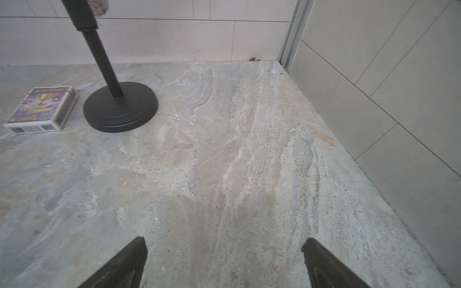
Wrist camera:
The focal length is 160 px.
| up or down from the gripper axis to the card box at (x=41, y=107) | up |
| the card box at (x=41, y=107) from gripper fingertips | 35 centimetres |
